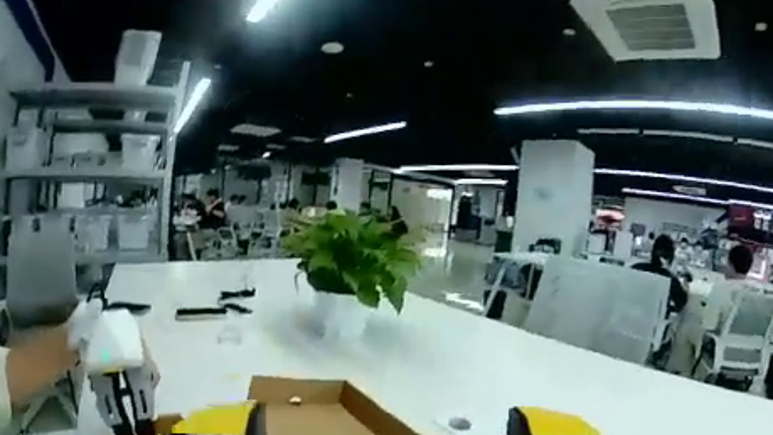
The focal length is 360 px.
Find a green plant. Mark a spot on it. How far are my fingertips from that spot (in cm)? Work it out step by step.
Where the fingertips would meet: at (404, 395), depth ≈ 12.8 cm
Green plant: at (352, 253), depth ≈ 85.1 cm
Ahead = object depth − fingertip depth = 85.1 − 12.8 = 72.3 cm
Right of the fingertips ≈ -6.4 cm
Down from the fingertips ≈ -4.8 cm
Total distance = √(ahead² + right² + down²) = √(72.3² + (-6.4)² + (-4.8)²) = 72.7 cm
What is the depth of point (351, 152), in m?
5.348
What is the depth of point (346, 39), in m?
2.865
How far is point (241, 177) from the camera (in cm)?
530.2
